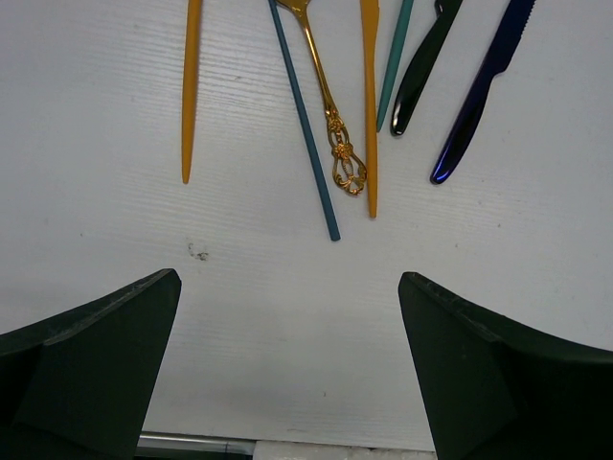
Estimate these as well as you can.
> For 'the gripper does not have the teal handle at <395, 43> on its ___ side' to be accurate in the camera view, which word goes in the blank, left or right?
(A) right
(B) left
B
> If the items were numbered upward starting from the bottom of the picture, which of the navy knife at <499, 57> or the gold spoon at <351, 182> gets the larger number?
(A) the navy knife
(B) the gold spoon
A
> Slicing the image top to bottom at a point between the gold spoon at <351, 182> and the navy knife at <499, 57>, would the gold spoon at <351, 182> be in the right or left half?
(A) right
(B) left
B
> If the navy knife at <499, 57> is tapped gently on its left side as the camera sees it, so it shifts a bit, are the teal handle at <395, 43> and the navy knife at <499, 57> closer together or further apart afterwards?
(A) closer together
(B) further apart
B
